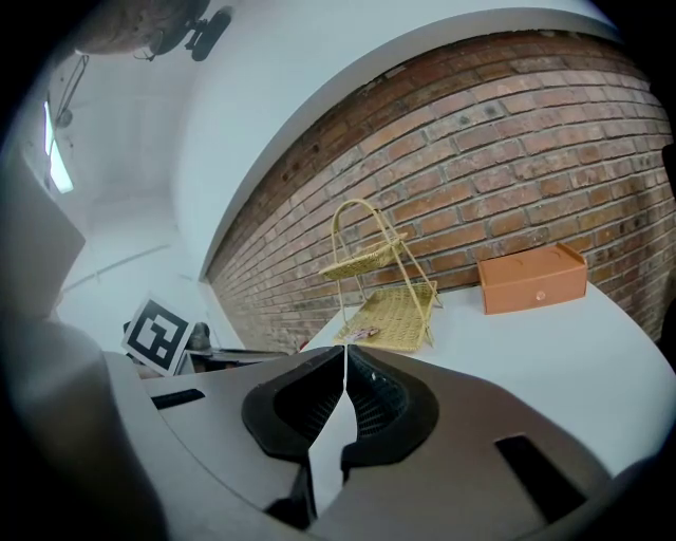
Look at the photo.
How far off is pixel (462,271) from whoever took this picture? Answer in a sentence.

Its depth is about 15.9 inches.

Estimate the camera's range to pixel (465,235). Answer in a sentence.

It's about 14.6 inches away.

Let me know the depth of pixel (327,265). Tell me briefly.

Approximately 25.7 inches.

